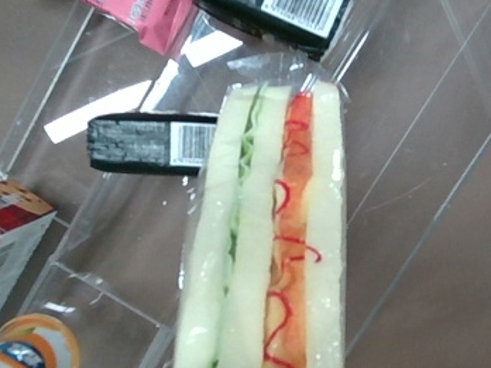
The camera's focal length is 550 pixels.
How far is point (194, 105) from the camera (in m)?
0.383
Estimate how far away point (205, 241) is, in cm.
18.4
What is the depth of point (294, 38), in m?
0.247
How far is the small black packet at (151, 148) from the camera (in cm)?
25.7
